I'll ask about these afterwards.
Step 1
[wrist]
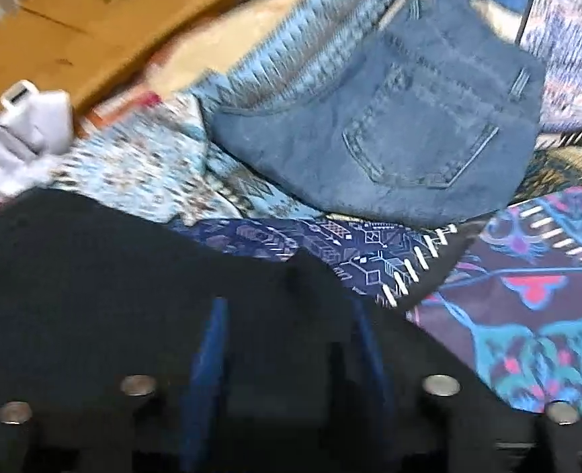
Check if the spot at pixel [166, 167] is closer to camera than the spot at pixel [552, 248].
no
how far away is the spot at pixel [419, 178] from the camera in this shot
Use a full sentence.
Seen from the camera, the spot at pixel [419, 178] lies at a depth of 0.313 m.
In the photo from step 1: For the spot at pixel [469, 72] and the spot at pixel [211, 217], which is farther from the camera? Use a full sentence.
From the camera's viewpoint, the farther of the spot at pixel [469, 72] and the spot at pixel [211, 217] is the spot at pixel [469, 72].
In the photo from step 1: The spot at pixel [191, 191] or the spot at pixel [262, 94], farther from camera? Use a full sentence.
Of the spot at pixel [191, 191] and the spot at pixel [262, 94], the more remote from the camera is the spot at pixel [262, 94].
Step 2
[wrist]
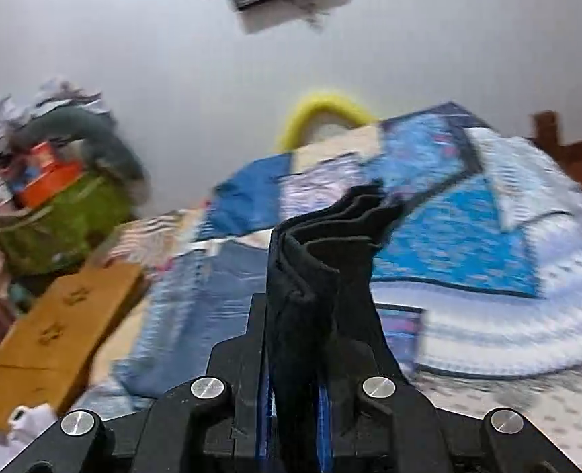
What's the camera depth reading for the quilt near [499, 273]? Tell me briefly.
The camera depth at the quilt near [499, 273] is 0.479 m.
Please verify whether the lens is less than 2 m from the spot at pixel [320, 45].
yes
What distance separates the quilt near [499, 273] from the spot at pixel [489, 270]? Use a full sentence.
Measured point to point, the quilt near [499, 273] and the spot at pixel [489, 270] are 0.014 m apart.
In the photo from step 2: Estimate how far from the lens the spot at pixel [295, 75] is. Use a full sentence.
From where the picture was taken, the spot at pixel [295, 75] is about 1.521 m away.
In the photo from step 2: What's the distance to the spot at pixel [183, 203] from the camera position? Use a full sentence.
In camera coordinates, the spot at pixel [183, 203] has a depth of 1.913 m.
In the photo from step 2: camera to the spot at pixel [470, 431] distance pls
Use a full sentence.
By my estimate, the spot at pixel [470, 431] is 0.070 m from the camera.
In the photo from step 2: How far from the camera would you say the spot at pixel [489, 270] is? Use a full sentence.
The spot at pixel [489, 270] is at a depth of 0.485 m.
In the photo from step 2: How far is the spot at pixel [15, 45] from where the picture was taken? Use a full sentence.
The z-distance from the camera to the spot at pixel [15, 45] is 1.570 m.
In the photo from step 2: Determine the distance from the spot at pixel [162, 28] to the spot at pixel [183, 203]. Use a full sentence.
From the spot at pixel [162, 28] to the spot at pixel [183, 203] it is 0.811 m.
